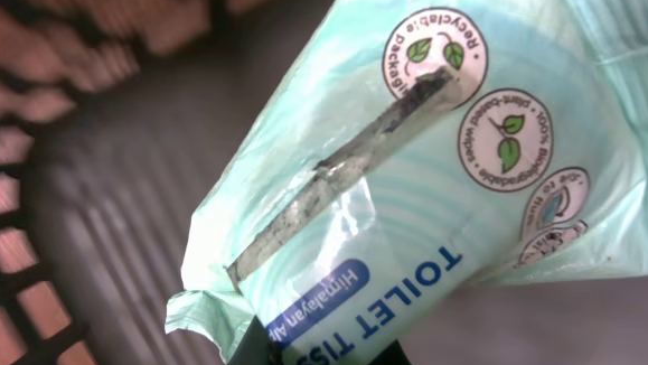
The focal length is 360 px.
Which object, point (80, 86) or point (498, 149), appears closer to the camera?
point (498, 149)

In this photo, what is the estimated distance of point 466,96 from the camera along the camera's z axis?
0.07 metres

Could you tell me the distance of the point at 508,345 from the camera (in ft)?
0.55

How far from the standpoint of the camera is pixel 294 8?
0.14 meters

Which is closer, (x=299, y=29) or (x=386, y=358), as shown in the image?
(x=386, y=358)

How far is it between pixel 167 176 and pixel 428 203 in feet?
0.49

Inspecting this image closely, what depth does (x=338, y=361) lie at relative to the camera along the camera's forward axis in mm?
61

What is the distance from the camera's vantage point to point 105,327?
0.20 metres

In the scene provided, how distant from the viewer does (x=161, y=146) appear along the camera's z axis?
0.589 ft

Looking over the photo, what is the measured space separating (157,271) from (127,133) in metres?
0.07

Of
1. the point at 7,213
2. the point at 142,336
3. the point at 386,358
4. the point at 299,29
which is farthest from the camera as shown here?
the point at 142,336

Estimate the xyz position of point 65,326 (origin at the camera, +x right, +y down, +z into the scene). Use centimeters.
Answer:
(-13.3, 7.4, 18.5)

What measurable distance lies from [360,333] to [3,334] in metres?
0.18

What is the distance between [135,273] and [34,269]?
0.154 feet

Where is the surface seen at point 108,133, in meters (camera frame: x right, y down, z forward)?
(-0.108, -0.024, 0.179)

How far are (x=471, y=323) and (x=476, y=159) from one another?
0.13 meters

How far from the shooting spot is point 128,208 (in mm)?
191

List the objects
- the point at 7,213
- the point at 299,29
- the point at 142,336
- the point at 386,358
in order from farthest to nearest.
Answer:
the point at 142,336 > the point at 7,213 > the point at 299,29 > the point at 386,358

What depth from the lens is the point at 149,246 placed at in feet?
0.63

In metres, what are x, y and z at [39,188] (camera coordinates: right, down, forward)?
(-0.149, 0.003, 0.187)

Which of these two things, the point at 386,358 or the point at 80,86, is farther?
the point at 80,86

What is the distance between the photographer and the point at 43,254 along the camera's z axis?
0.616 feet
